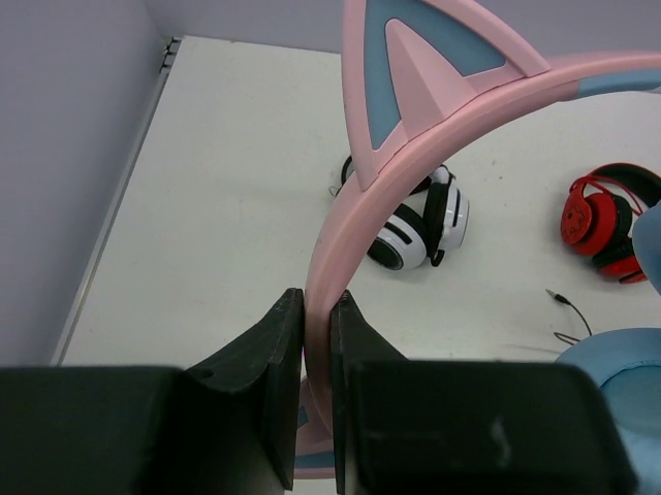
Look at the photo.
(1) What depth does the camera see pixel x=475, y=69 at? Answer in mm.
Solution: Approx. 102 mm
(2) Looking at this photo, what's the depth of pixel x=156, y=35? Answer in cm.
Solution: Approx. 69.9 cm
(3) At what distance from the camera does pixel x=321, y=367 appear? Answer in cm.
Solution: Approx. 12.6 cm
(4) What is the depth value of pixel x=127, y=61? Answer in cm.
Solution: Approx. 62.9 cm
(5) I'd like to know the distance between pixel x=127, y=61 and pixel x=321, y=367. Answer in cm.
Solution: Approx. 68.6 cm
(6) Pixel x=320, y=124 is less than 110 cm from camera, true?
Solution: Yep
